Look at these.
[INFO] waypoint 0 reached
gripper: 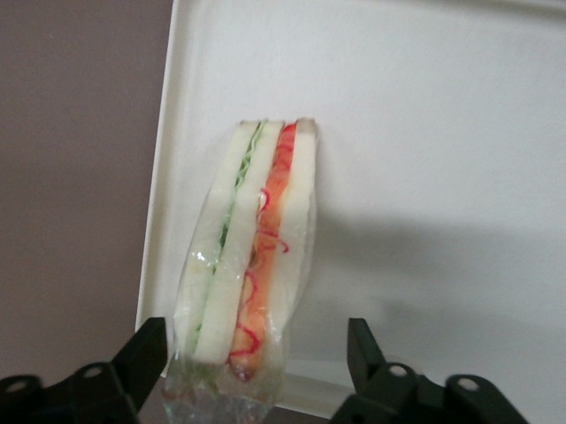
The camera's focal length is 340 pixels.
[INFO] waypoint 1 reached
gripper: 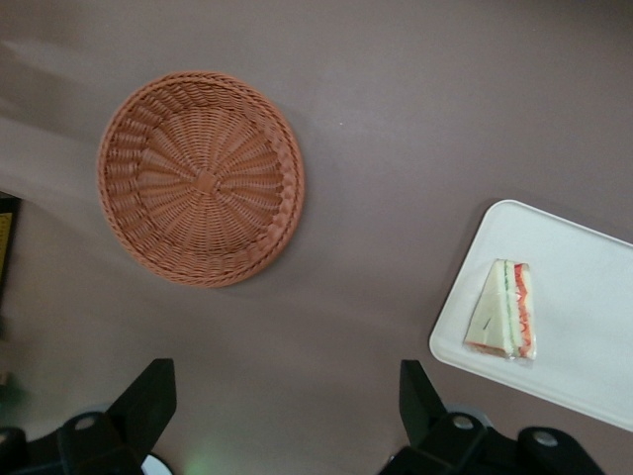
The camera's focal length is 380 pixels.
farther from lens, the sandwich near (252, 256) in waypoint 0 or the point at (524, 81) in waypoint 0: the point at (524, 81) in waypoint 0
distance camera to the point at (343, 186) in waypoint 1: 22 inches
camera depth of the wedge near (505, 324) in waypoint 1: 20 inches
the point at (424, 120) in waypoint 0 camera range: 8 inches
